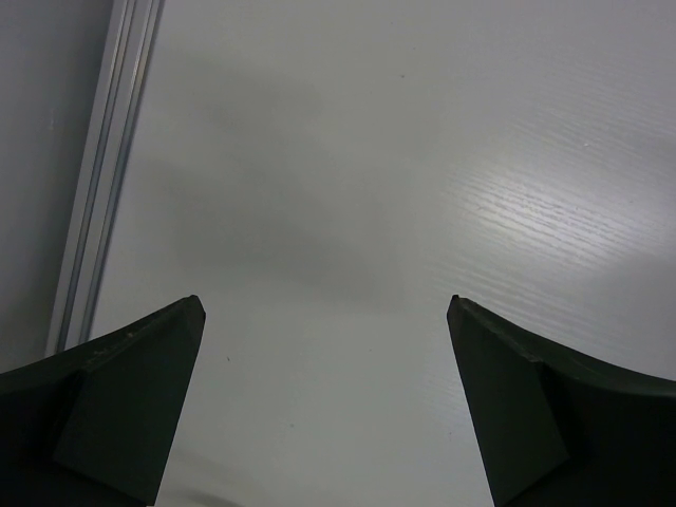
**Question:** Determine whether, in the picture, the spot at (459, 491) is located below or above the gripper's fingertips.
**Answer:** below

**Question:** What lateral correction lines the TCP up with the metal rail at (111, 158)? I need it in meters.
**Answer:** 0.16 meters left

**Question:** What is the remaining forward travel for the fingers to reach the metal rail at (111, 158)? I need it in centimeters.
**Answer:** 16 centimeters

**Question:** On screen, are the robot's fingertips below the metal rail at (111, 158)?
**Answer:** yes

